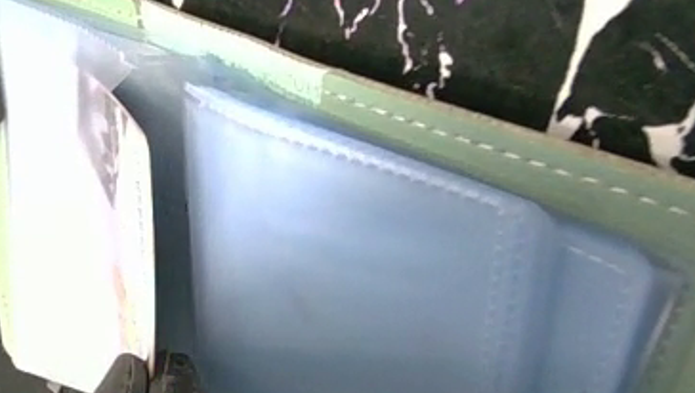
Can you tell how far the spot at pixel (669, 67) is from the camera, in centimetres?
9.2 cm.

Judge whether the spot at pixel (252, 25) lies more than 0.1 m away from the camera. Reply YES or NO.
YES.

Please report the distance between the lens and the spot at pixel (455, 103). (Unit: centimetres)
10.9 cm.

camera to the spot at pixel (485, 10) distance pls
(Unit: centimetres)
10.2 cm.

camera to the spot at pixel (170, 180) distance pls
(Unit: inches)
5.4 in.

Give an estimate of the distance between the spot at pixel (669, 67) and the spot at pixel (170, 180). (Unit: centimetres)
7.7 cm.

